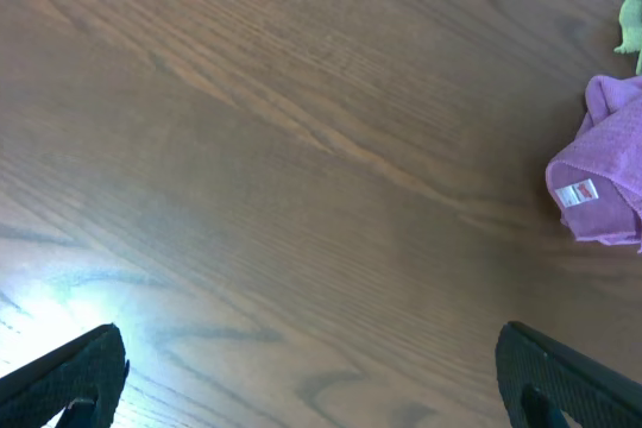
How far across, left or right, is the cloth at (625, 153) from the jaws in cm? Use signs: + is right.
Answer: 29.6
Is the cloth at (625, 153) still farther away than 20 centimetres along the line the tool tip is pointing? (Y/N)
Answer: Y
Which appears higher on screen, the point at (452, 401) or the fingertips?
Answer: the fingertips
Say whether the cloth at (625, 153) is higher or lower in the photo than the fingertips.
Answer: higher
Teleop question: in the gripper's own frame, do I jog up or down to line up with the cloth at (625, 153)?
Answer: down
